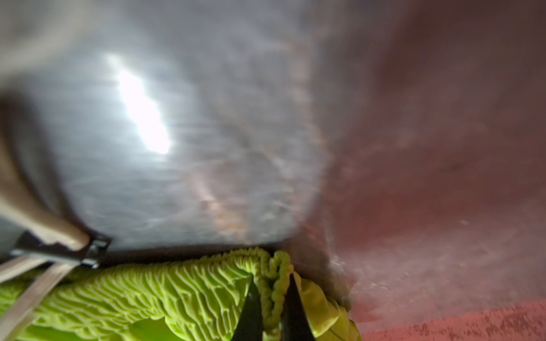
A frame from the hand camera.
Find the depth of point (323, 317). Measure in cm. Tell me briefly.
In this image, the depth of point (323, 317) is roughly 11.0 centimetres.

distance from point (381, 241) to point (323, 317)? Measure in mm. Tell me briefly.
As the crow flies, point (381, 241) to point (323, 317) is 59 millimetres.

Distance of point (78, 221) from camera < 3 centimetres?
No.

